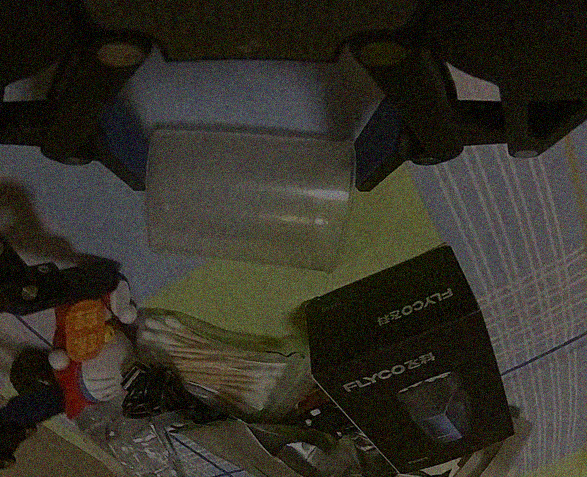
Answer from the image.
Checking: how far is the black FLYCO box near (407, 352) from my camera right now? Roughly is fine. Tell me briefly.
Estimated at 18 centimeters.
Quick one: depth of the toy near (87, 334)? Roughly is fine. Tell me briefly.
19 centimeters or so.
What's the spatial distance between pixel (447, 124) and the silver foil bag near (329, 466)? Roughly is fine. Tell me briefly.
Approximately 23 centimeters.
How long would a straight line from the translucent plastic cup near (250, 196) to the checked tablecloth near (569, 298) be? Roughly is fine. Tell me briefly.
I get 20 centimeters.
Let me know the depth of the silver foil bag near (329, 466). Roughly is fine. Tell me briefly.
The silver foil bag near (329, 466) sits about 25 centimeters away.
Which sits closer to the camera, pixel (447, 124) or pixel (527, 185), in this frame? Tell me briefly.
Pixel (447, 124) is in front.
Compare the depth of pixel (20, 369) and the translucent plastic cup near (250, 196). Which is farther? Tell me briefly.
That's pixel (20, 369).
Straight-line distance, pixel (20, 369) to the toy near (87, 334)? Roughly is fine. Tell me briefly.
About 9 centimeters apart.
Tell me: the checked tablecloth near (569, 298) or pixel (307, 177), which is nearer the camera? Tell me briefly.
Looks like pixel (307, 177).
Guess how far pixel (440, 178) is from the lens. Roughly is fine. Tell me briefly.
Roughly 19 centimeters from the viewpoint.
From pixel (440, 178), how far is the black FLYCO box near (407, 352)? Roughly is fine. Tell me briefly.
Close to 8 centimeters.
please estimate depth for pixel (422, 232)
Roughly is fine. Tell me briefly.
It's 20 centimeters away.
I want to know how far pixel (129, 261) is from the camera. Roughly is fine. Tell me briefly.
21 centimeters or so.
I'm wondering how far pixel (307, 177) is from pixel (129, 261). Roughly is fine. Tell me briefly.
Around 11 centimeters, point to point.
